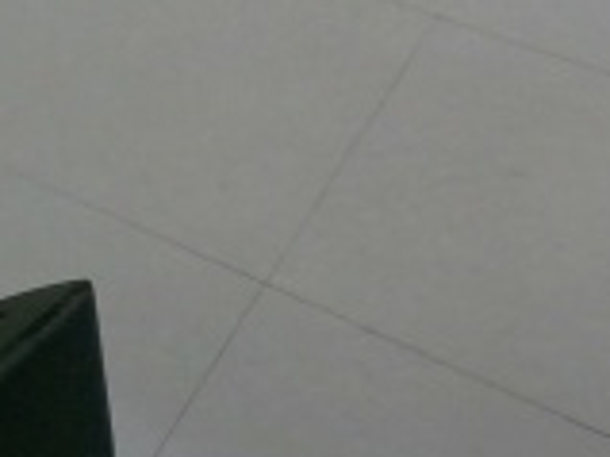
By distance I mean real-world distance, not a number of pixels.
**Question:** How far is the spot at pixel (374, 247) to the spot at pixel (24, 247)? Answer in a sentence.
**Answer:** It comes to 8.6 cm.

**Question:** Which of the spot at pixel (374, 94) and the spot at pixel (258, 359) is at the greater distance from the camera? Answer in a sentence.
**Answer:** The spot at pixel (374, 94) sits farther back.

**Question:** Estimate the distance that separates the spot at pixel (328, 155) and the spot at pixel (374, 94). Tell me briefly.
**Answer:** About 2.2 cm.

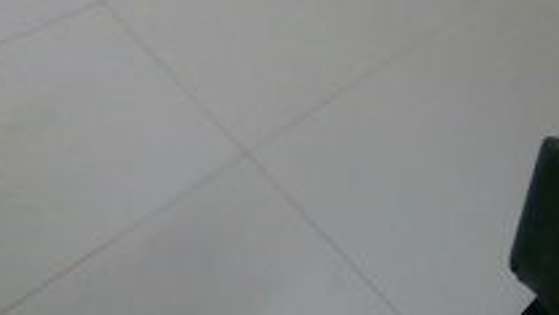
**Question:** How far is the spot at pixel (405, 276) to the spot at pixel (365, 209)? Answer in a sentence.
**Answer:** It comes to 2.9 cm.

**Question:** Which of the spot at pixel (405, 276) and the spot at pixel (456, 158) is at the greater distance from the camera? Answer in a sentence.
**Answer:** The spot at pixel (456, 158) sits farther back.

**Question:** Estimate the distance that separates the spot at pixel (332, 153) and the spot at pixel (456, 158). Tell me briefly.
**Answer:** About 5.5 cm.

